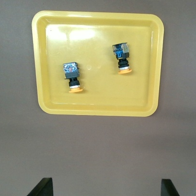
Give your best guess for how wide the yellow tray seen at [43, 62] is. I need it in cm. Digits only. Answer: 33.6
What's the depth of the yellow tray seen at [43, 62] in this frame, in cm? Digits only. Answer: 49.9
